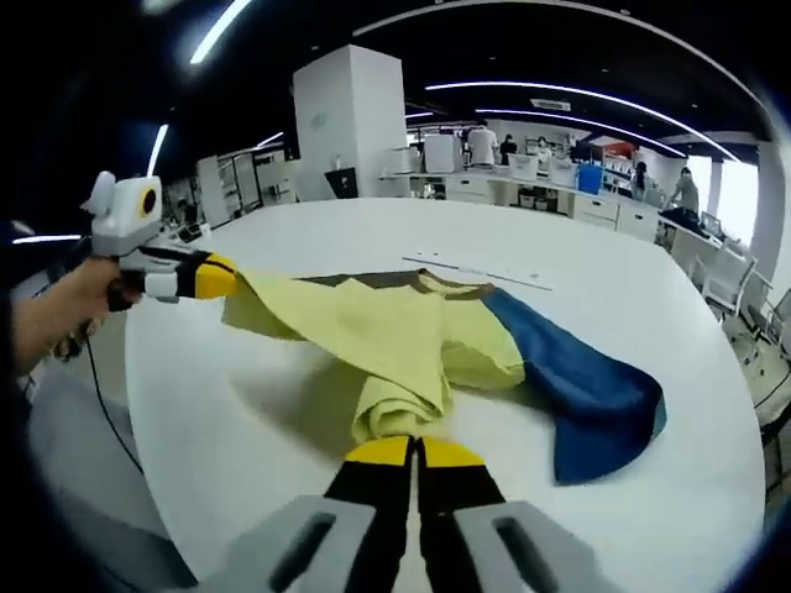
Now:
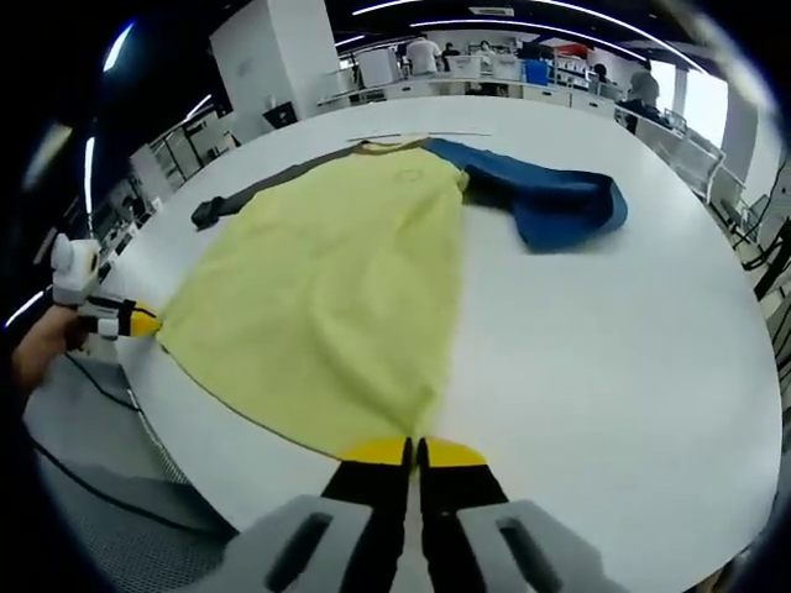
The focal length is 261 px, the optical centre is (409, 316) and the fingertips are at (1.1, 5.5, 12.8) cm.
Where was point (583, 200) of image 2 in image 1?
[628, 418]
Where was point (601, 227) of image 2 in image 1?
[635, 453]
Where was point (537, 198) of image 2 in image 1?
[584, 417]
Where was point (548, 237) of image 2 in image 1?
[582, 464]
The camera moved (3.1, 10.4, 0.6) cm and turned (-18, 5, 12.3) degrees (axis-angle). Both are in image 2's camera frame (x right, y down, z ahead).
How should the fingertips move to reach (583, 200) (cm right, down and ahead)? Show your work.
Same point in image 1: (628, 418)
Lens distortion: too large to triangulate
Depth by eye ≈ 19.1 cm
Right of the camera ≈ 16.7 cm
Down from the camera ≈ -11.1 cm
From the fingertips = (right, down, depth) - fingertips = (16.7, -11.1, 19.1) - (1.1, 5.5, 12.8) = (15.6, -16.6, 6.3) cm
Between the fingers? no
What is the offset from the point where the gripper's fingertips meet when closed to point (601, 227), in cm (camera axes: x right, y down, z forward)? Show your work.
Same point in image 1: (635, 453)
Lens distortion: too large to triangulate
Depth by eye ≈ 17.2 cm
Right of the camera ≈ 16.6 cm
Down from the camera ≈ -7.8 cm
From the fingertips = (right, down, depth) - fingertips = (16.6, -7.8, 17.2) - (1.1, 5.5, 12.8) = (15.5, -13.3, 4.4) cm
Between the fingers? no
